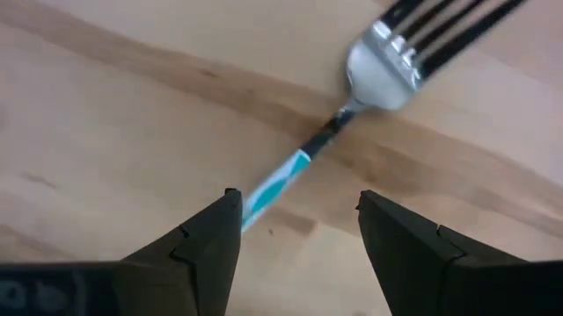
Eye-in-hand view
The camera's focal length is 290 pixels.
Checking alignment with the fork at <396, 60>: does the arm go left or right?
right
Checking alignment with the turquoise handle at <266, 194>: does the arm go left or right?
left
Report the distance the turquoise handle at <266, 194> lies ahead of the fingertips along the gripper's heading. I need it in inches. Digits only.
0.5
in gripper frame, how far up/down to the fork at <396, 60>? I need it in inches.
2.1 up
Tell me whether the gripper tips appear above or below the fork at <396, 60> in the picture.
below
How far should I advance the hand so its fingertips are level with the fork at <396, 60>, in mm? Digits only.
15
